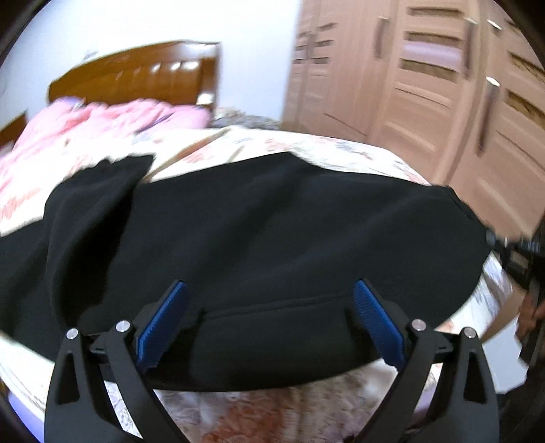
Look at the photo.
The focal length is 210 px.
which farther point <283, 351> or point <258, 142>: point <258, 142>
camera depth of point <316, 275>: 0.171m
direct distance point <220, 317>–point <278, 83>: 1.926m
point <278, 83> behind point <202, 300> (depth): 1.401m
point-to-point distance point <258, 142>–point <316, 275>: 0.339m
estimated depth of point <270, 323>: 0.132m
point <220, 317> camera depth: 0.133m
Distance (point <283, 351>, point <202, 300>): 0.070m
